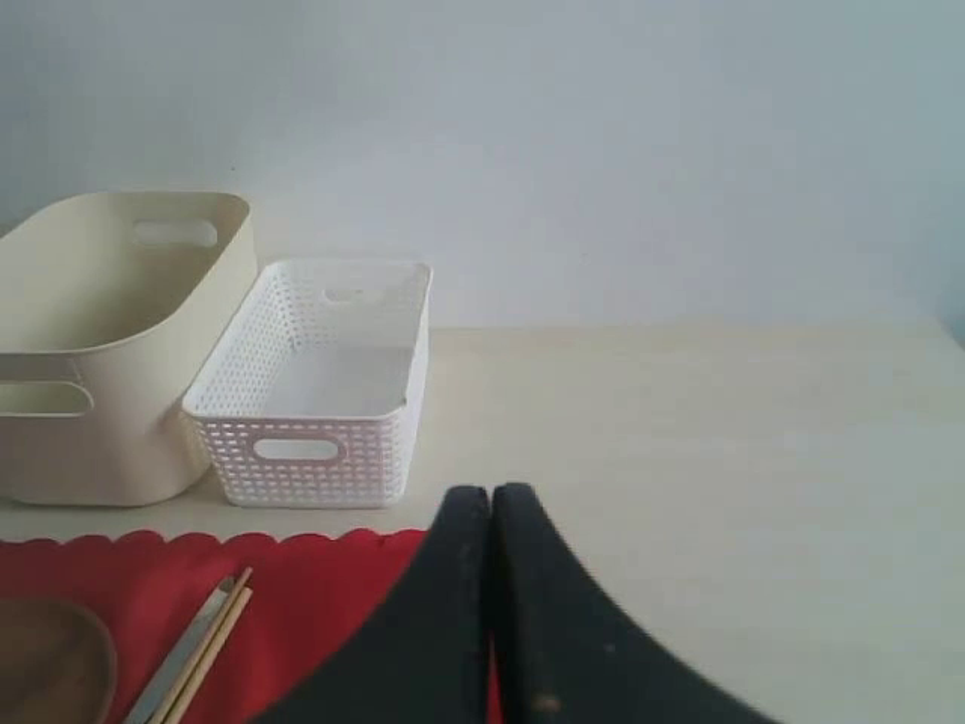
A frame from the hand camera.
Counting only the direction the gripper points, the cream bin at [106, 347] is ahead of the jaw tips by 12.4 inches.
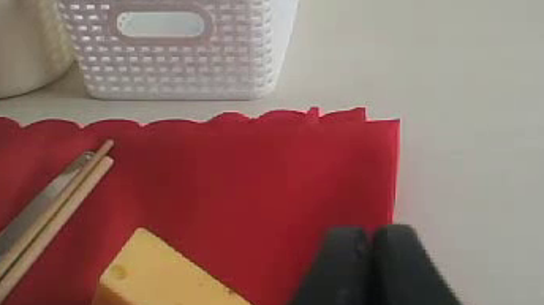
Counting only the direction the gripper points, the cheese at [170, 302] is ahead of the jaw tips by 6.8 inches.
